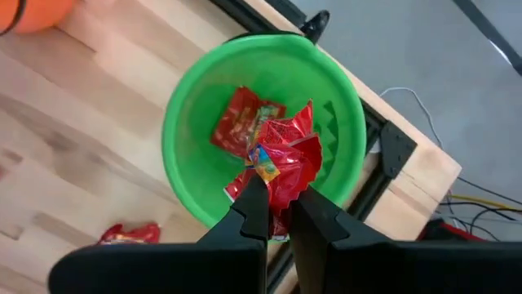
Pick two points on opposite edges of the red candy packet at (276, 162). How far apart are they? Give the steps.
Actual span ≈ 2.8 cm
Opposite edges: (248, 148), (312, 180)
Apparent span = sqrt((312 - 248)^2 + (180 - 148)^2) = 72 px
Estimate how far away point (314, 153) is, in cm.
9.5
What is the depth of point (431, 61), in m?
1.34
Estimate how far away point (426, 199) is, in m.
0.41
